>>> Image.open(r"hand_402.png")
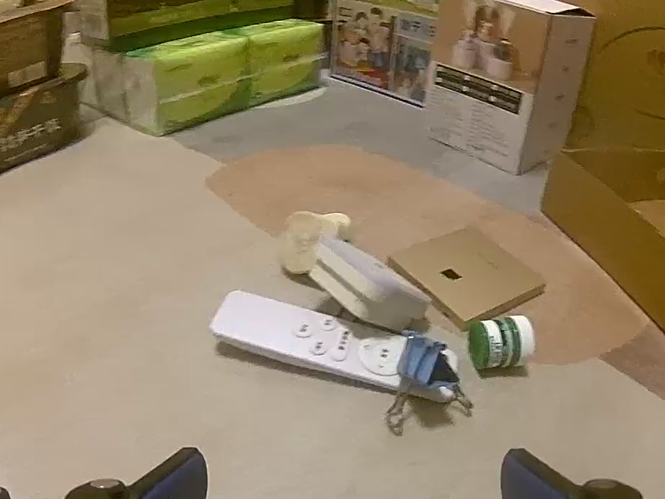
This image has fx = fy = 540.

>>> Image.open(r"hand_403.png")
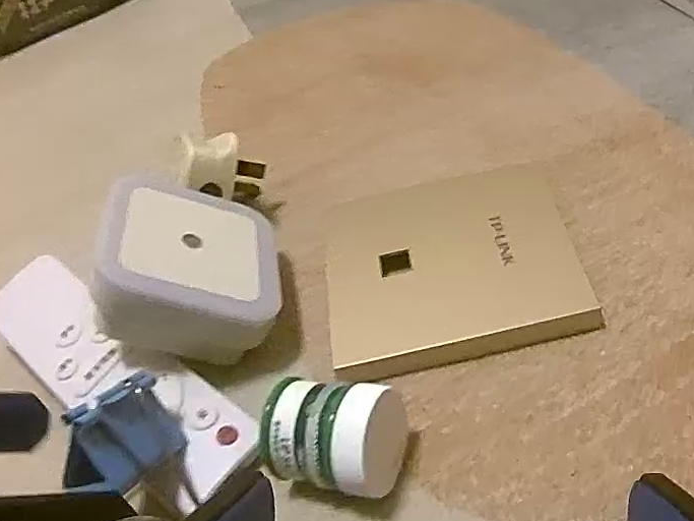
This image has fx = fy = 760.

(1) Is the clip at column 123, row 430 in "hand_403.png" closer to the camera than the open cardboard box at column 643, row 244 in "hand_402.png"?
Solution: Yes.
